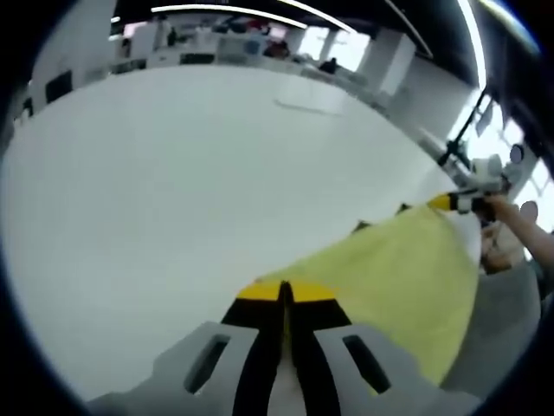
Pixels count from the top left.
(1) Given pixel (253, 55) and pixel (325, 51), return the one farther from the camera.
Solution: Pixel (325, 51).
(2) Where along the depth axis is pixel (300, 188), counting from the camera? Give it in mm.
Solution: 207 millimeters.
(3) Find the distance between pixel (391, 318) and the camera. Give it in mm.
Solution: 106 millimeters.
